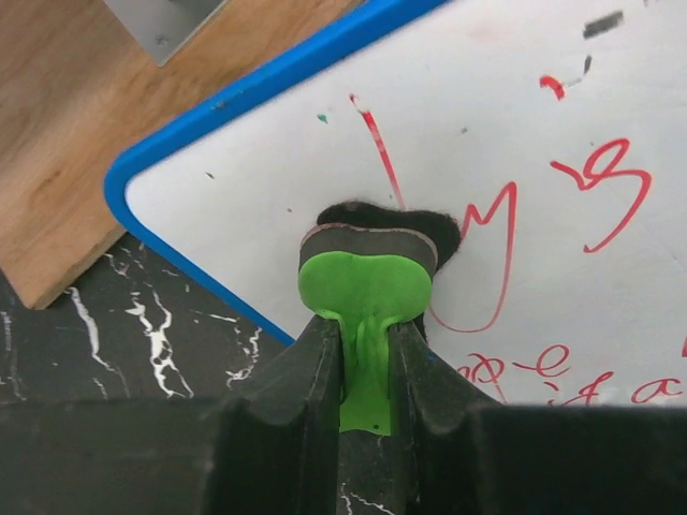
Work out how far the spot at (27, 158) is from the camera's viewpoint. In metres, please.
0.326
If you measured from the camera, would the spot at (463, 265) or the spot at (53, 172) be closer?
spot at (463, 265)
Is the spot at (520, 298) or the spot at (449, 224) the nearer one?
spot at (449, 224)
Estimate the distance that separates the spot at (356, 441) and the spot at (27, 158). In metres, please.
0.288
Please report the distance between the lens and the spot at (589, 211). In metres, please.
0.126
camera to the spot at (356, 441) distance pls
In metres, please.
0.263
